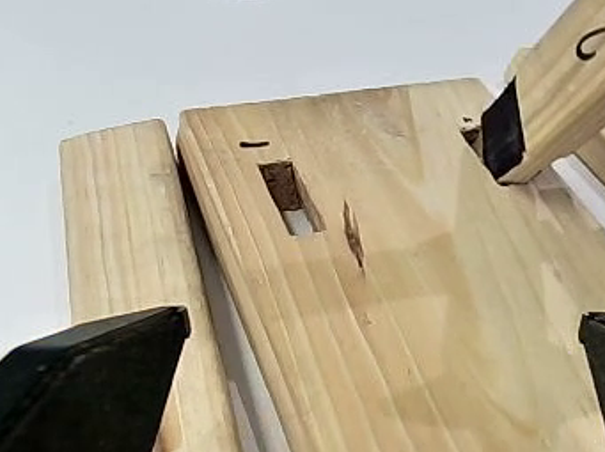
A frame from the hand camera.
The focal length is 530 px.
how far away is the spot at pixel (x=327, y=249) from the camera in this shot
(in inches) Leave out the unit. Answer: 7.0
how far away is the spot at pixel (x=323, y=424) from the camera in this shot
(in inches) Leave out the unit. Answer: 5.5
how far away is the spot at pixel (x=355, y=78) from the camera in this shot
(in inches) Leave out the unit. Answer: 11.3
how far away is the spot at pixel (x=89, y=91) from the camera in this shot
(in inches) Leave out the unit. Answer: 10.2
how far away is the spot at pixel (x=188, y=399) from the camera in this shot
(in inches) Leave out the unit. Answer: 5.5
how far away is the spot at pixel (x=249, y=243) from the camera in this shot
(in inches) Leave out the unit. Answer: 7.0
